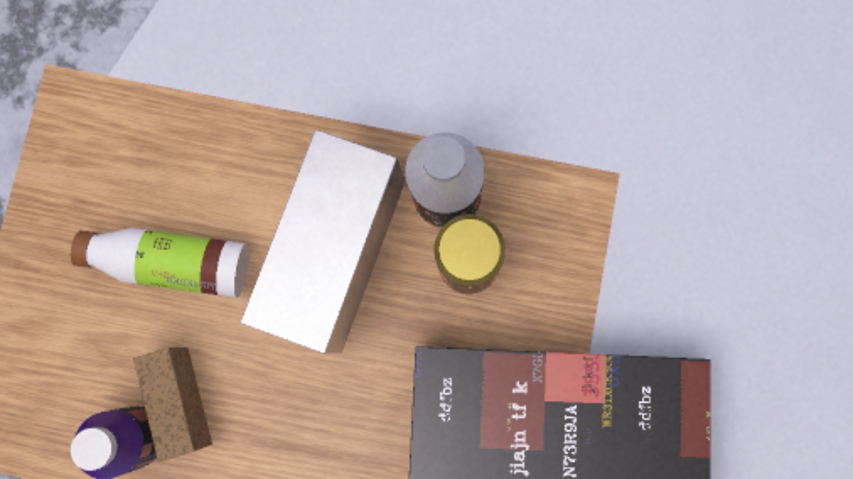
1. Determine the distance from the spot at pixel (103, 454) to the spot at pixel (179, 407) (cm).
7
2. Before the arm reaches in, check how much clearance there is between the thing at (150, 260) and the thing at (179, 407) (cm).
5
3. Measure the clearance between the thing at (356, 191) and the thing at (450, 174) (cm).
1
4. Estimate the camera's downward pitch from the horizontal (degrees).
84
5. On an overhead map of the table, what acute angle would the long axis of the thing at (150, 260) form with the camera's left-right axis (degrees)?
8
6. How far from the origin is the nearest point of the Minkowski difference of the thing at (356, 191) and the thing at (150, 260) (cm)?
3
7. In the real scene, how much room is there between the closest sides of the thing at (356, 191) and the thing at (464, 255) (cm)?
5
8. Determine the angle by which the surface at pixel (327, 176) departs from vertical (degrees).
90
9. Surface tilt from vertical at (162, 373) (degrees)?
89
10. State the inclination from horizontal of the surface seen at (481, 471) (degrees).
0
